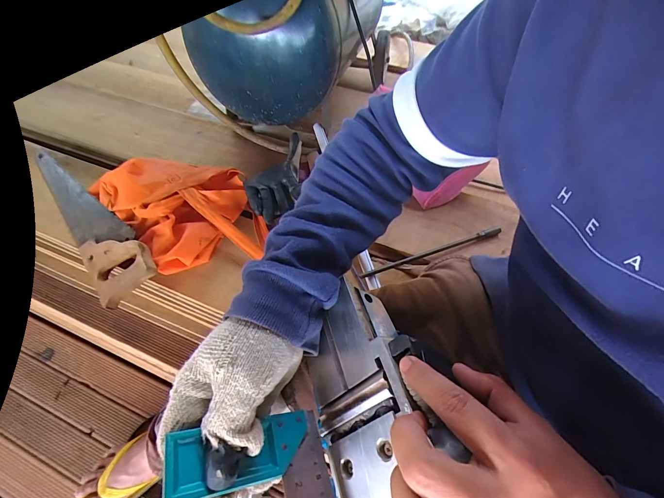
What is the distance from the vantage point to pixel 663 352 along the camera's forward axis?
0.176 m

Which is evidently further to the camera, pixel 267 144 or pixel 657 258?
pixel 267 144

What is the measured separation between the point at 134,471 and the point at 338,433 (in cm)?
53.6

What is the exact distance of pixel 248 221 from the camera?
2.154 ft

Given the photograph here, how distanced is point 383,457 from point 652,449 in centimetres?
16.0

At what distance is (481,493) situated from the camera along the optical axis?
0.154 m

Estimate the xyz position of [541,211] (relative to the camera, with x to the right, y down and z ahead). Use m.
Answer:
(0.149, -0.026, 0.233)

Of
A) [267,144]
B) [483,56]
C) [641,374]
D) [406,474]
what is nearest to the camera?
[406,474]

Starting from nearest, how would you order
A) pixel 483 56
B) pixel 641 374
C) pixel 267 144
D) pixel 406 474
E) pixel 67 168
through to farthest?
pixel 406 474, pixel 641 374, pixel 483 56, pixel 267 144, pixel 67 168

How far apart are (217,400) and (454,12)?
2915 millimetres

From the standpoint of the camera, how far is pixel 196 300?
0.542 m

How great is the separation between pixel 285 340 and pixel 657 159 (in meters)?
0.243

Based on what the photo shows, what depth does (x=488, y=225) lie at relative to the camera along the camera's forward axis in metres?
0.610

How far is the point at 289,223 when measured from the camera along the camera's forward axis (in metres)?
0.295

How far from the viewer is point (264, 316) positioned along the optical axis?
0.248 metres

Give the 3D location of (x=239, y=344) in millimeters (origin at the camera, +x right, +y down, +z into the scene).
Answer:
(-66, 68, 233)

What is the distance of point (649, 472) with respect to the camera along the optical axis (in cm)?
19.4

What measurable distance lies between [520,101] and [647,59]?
64mm

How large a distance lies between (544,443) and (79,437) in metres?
0.870

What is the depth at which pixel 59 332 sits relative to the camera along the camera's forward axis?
0.823 metres

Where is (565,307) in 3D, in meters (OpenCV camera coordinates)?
(0.166, 0.042, 0.233)

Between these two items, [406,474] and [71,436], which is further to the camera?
[71,436]

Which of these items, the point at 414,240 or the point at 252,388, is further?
the point at 414,240
